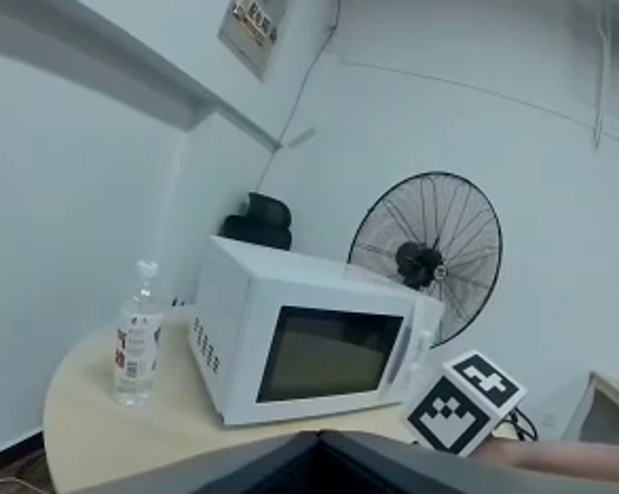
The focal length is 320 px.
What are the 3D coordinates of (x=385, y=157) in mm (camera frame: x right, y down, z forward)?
(440, -527, 1820)

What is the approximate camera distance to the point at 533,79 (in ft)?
5.21

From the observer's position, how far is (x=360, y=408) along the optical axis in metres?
0.59

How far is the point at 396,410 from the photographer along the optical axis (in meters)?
0.64

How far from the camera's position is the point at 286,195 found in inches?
77.32

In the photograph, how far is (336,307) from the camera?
0.49 meters

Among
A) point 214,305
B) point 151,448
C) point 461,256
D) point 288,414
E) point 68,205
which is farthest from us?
point 461,256

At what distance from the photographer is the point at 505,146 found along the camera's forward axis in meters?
1.64

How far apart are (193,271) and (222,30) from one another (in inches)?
42.59

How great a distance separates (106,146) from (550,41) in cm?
242.8

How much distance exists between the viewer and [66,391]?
40.0 cm

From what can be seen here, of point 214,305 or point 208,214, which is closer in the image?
point 214,305

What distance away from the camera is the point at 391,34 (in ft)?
5.93

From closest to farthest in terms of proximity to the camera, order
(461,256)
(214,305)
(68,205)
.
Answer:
(214,305), (68,205), (461,256)

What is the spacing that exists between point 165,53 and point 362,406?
1.16 m

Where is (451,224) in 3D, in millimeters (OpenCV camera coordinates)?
(596, -101, 1291)

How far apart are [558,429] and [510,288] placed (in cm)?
103.1

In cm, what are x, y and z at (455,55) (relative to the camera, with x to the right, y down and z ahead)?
(86.7, -116.6, 170.7)

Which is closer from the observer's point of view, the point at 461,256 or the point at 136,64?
the point at 136,64

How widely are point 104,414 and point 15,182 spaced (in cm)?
75.9

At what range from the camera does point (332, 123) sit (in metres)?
1.90

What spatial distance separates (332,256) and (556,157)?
1.45 meters
